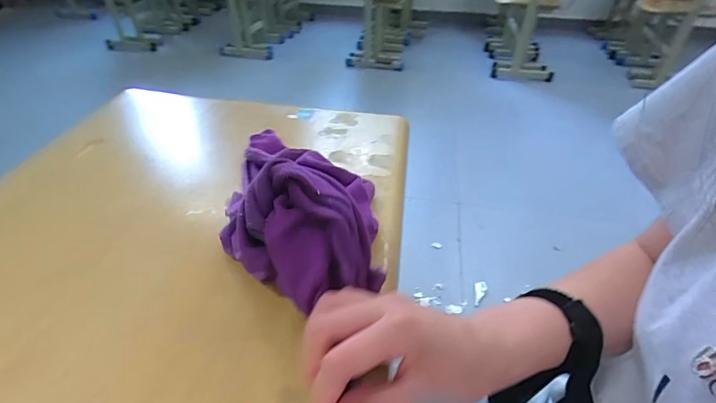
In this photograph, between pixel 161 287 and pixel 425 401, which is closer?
pixel 425 401

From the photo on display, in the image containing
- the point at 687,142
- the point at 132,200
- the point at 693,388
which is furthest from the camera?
the point at 132,200

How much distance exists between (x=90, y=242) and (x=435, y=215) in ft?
4.784

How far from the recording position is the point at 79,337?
261 mm

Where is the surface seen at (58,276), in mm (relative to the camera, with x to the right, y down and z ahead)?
(-227, 57, 295)

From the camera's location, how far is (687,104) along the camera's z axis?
0.868 feet

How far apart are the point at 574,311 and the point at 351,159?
26.3 cm

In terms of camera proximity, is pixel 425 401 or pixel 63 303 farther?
pixel 63 303

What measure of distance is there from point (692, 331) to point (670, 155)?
0.129 meters

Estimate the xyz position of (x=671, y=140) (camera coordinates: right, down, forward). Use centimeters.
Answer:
(22.3, -4.4, 27.8)

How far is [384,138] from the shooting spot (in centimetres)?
47.9

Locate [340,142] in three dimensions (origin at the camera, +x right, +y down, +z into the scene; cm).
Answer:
(-2.2, -7.1, 47.1)

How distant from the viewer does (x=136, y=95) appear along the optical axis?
558 millimetres

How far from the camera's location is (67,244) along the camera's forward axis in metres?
0.316

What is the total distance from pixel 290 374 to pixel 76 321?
157 mm

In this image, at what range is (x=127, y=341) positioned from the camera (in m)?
0.263

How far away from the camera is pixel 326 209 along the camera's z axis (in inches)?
10.63

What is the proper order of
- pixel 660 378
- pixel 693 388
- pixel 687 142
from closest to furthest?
pixel 693 388, pixel 660 378, pixel 687 142

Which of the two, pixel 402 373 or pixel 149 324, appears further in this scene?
pixel 149 324

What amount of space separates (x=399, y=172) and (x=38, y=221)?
1.076 feet

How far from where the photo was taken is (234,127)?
0.533 metres

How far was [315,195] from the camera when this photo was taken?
272 millimetres

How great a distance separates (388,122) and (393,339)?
1.166 ft
